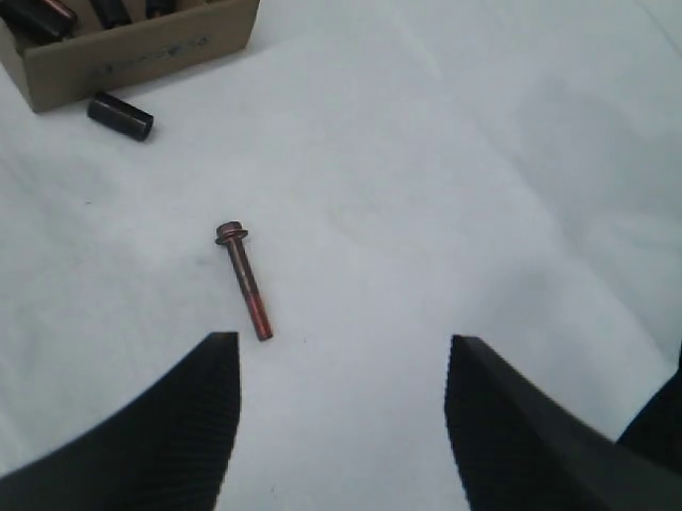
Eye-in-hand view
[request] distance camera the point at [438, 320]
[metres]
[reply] about 0.363 m
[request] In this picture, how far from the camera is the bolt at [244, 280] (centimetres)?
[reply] about 31.1 cm
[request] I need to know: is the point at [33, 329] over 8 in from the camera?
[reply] yes
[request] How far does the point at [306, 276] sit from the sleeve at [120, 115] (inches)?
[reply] about 5.8 in
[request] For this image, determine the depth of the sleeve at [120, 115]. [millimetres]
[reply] about 315 mm
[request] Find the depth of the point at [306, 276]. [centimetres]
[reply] about 33.8 cm
